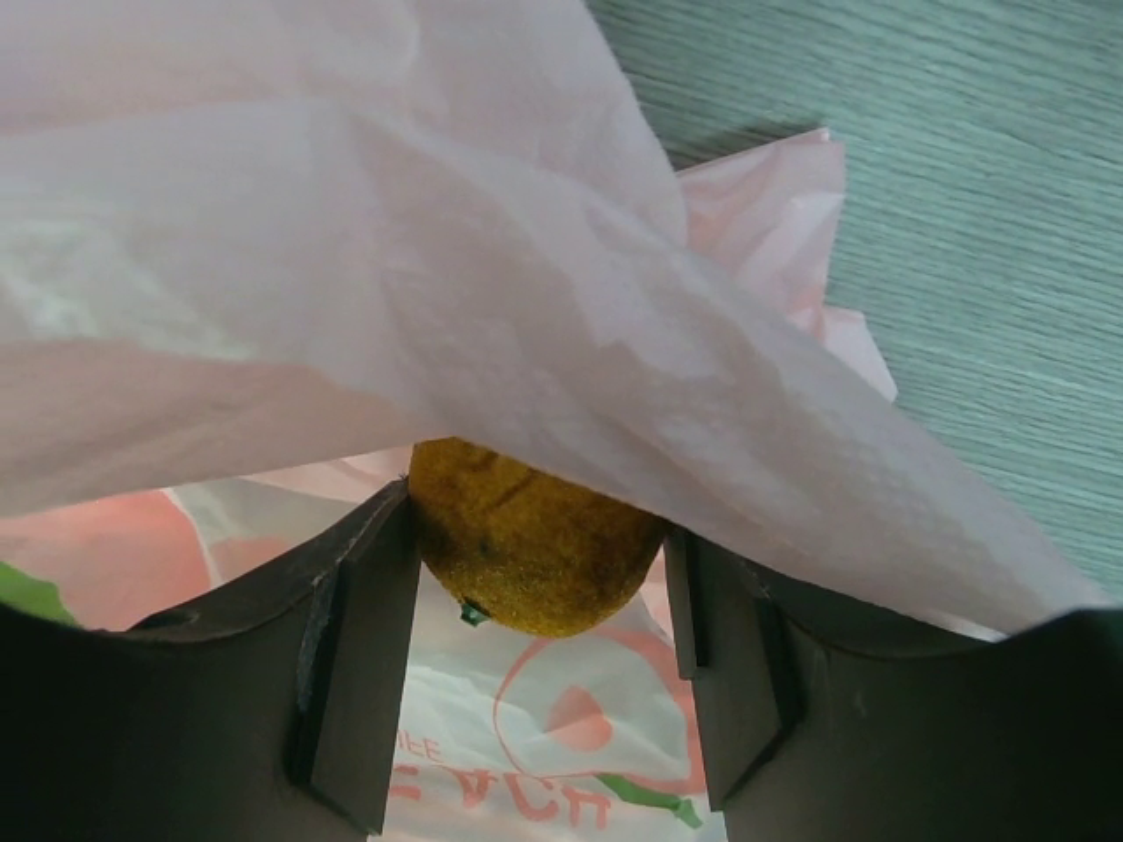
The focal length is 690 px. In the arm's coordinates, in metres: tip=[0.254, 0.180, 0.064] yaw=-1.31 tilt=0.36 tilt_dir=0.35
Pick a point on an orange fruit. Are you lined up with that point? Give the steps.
Orange fruit: pixel (529, 535)
Where the gripper would land: (551, 502)
Offset right in the image ≈ -0.002 m
Offset up in the image ≈ 0.012 m (measured in the arm's xy plane; from this camera angle, the point appears below the landing spot)
Image right, in the arm's axes = (cos(yaw), sin(yaw)) = (cos(-1.31), sin(-1.31)) = (0.258, -0.966)
Image up, in the arm's axes = (-sin(yaw), cos(yaw)) = (0.966, 0.258)
Move = offset right × image right + offset up × image up = -0.002 × (0.258, -0.966) + 0.012 × (0.966, 0.258) = (0.011, 0.005) m
Target = tip + move = (0.254, 0.180) + (0.011, 0.005) = (0.265, 0.185) m
Length of the move = √(0.011² + 0.005²) = 0.012 m
Lined up (within 0.02 m)? 0.012 < 0.02, so yes
